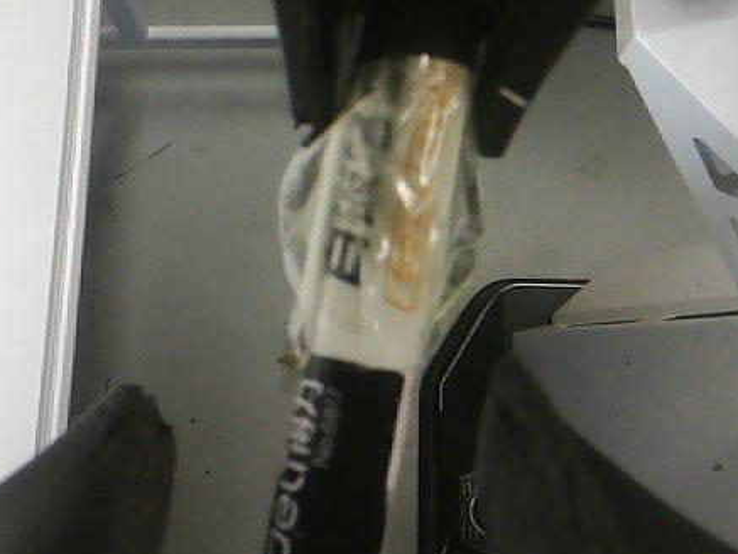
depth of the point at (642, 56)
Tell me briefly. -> Close to 39.0 cm.
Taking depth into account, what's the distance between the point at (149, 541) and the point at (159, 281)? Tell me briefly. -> Around 103.9 cm.
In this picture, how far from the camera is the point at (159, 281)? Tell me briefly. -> Maybe 112.1 cm.
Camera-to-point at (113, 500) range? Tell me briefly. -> It's roughly 10.0 cm from the lens.
